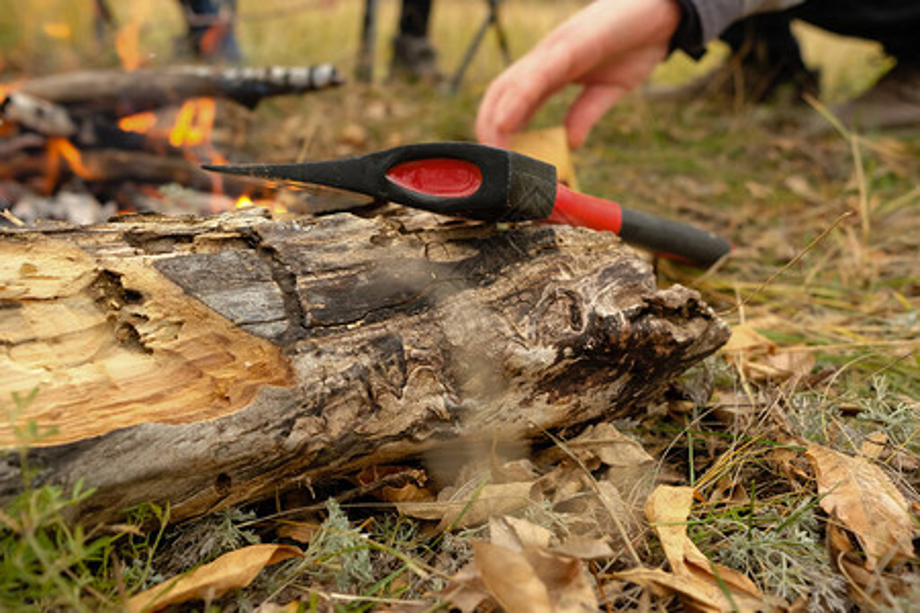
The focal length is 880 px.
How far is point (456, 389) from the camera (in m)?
0.436
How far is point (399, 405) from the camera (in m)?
0.424
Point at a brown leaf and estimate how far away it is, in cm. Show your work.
Location: (471, 503)
Opposite edges: (399, 511), (530, 495)
Apparent size = sqrt((530 - 399)**2 + (511 - 495)**2) = 132 px
Physical size ~ 6.5 cm
Depth = focal length * physical size / apparent size = 880 * 6.5 / 132 = 43.3 cm
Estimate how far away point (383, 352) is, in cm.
42.7
